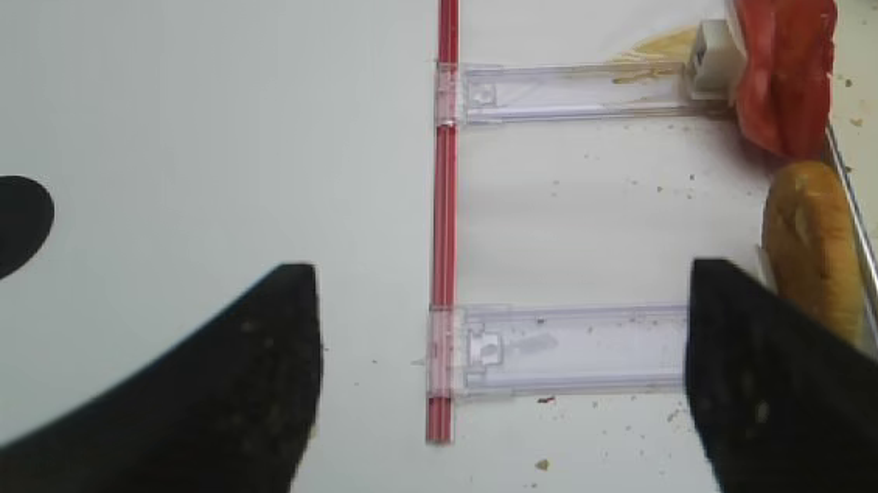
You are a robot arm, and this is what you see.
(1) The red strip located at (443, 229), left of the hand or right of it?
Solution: Left.
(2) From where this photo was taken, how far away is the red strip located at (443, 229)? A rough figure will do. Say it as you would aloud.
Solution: Thirty-seven centimetres.
